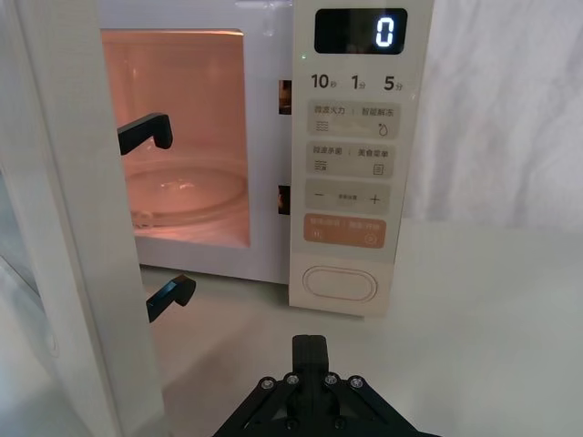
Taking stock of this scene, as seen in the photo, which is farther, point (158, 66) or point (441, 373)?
point (158, 66)

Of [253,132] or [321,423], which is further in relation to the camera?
[253,132]

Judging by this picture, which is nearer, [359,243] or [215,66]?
[359,243]

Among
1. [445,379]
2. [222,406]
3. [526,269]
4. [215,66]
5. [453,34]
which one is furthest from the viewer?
[215,66]

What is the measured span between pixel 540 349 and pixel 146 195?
1.344 ft

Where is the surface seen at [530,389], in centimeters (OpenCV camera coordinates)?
(16.5, 11.6, 24.4)

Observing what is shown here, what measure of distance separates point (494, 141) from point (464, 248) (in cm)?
18.3

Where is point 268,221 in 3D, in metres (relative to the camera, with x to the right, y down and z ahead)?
(-0.017, 0.001, 0.269)

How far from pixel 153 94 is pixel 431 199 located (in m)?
0.46

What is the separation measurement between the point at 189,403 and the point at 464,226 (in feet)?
1.33

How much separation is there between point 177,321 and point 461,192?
17.40 inches

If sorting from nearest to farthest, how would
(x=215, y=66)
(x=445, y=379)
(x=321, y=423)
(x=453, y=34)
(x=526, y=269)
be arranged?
(x=321, y=423) → (x=445, y=379) → (x=526, y=269) → (x=453, y=34) → (x=215, y=66)

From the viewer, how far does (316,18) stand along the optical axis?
0.21 metres

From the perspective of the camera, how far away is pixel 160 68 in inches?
20.91

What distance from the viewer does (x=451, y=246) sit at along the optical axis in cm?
42.7

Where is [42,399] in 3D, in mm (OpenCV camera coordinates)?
(-157, 113, 225)

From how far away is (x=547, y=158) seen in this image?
498mm

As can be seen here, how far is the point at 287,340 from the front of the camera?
27.9 cm

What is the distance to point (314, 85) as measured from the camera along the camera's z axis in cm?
22.2

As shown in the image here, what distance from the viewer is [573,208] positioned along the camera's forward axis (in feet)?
1.69

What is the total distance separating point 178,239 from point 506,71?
0.46m

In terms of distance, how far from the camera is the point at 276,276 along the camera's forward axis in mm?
295

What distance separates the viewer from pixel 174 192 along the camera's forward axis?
0.42 m
